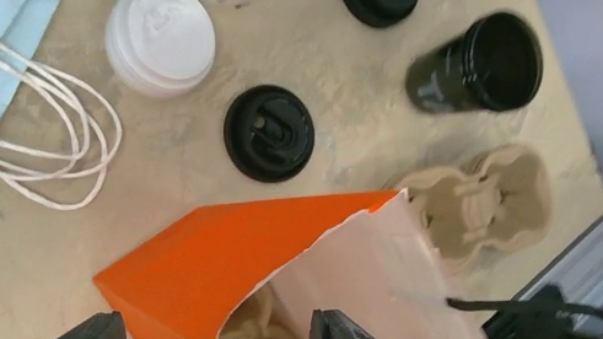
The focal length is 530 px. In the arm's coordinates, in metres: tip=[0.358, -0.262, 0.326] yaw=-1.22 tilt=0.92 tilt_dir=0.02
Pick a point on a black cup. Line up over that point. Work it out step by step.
Black cup: at (479, 74)
Spot straight below the gripper: (88, 270)
Gap right in the picture ~ 0.320 m
Gap up in the picture ~ 0.173 m
Picture right, in the arm's axes = (cos(yaw), sin(yaw)) = (cos(-1.22), sin(-1.22)) = (0.344, -0.939)
Picture up, in the arm's axes = (-sin(yaw), cos(yaw)) = (0.939, 0.344)
Move = gap right * picture right + gap up * picture up = 0.320 * (0.344, -0.939) + 0.173 * (0.939, 0.344) = (0.273, -0.241) m
New position = tip + move = (0.358, -0.262) + (0.273, -0.241) = (0.631, -0.503) m
Distance to move = sqrt(0.273**2 + (-0.241)**2) = 0.364 m
Already lined up (within 0.02 m)? 0.364 >= 0.02, so no
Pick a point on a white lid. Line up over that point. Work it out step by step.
White lid: at (168, 19)
Spot straight below the gripper: (88, 270)
Gap right in the picture ~ 0.056 m
Gap up in the picture ~ 0.201 m
Picture right, in the arm's axes = (cos(yaw), sin(yaw)) = (cos(-1.22), sin(-1.22)) = (0.344, -0.939)
Picture up, in the arm's axes = (-sin(yaw), cos(yaw)) = (0.939, 0.344)
Move = gap right * picture right + gap up * picture up = 0.056 * (0.344, -0.939) + 0.201 * (0.939, 0.344) = (0.208, 0.017) m
New position = tip + move = (0.358, -0.262) + (0.208, 0.017) = (0.566, -0.245) m
Distance to move = sqrt(0.208**2 + 0.017**2) = 0.209 m
Already lined up (within 0.02 m)? 0.209 >= 0.02, so no
